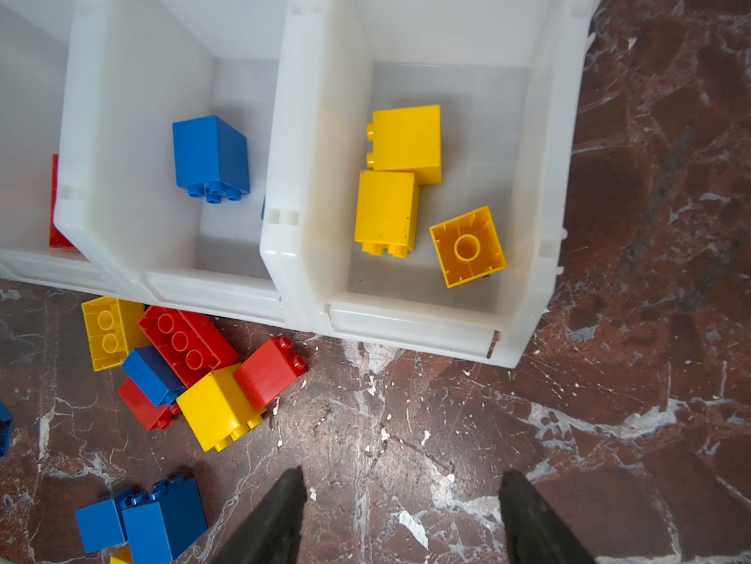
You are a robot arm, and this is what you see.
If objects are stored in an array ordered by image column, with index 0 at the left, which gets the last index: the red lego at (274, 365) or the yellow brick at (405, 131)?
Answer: the yellow brick
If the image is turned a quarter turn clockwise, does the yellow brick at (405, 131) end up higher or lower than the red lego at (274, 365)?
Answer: lower
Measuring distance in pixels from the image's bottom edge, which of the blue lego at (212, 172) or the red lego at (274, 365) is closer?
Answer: the red lego
